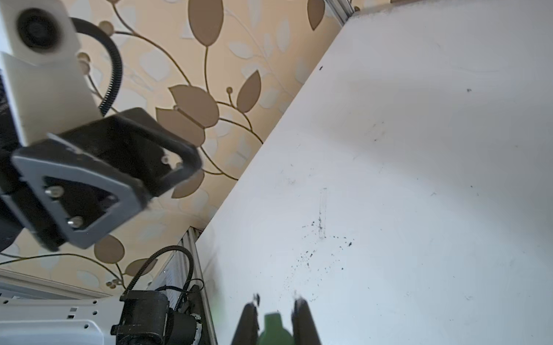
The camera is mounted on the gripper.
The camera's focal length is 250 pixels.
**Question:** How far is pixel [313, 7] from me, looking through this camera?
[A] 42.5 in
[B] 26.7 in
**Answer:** B

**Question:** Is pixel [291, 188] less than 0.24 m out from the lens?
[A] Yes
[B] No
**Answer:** B

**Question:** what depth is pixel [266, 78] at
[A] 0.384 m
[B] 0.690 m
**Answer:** B

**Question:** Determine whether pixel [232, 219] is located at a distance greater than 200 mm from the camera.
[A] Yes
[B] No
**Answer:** A

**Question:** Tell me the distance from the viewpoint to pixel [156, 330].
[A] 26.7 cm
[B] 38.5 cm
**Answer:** B

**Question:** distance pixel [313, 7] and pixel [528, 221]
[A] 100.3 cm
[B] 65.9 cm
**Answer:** B

